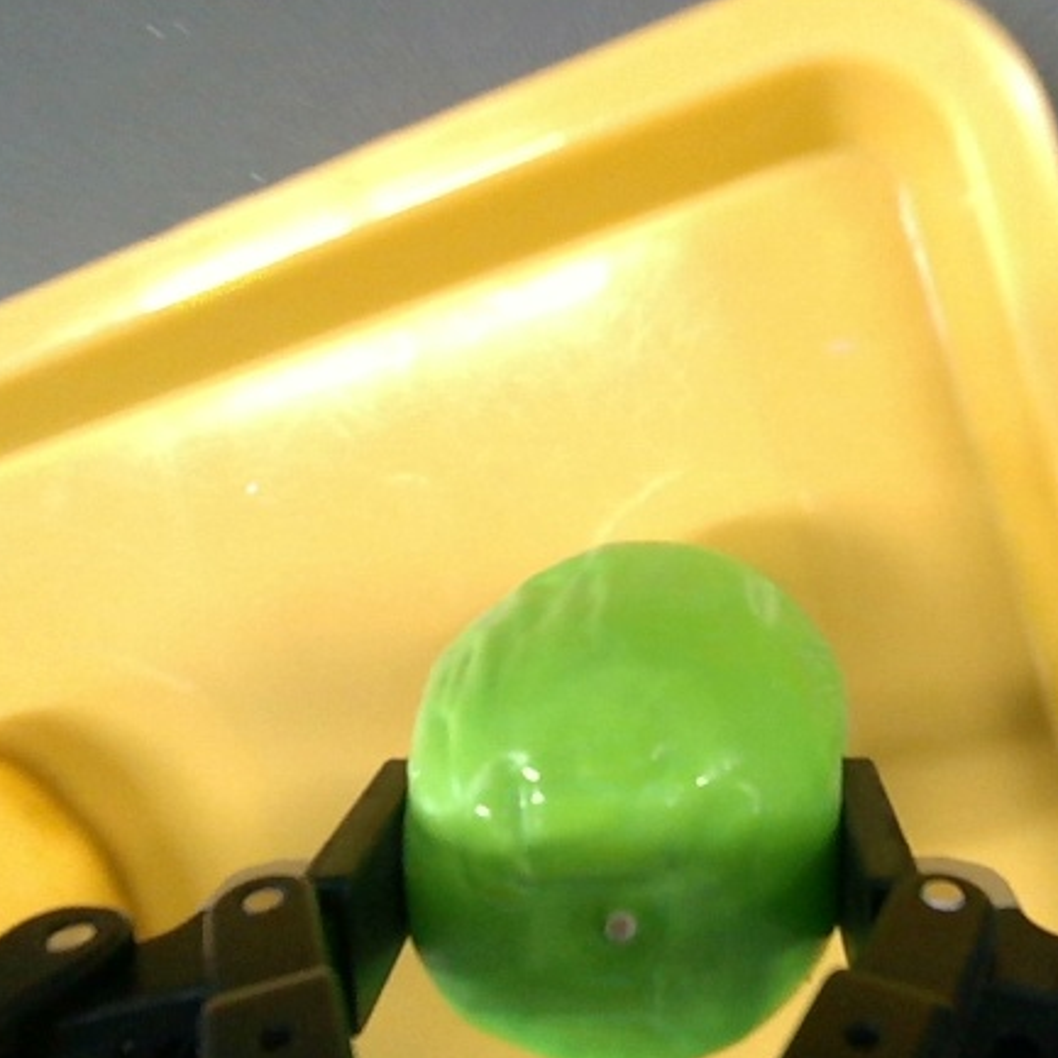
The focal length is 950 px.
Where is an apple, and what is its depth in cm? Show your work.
Location: (624, 783)
Endpoints: (408, 791), (838, 815)
Size in the image = √((838 − 408)² + (815 − 791)²) = 431 px
Physical size ≈ 6.0 cm
Depth = focal length × physical size / size in the image = 950 × 6.0 / 431 = 13.2 cm
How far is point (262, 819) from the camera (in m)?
0.228
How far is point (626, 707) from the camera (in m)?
0.124
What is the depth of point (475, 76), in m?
0.193
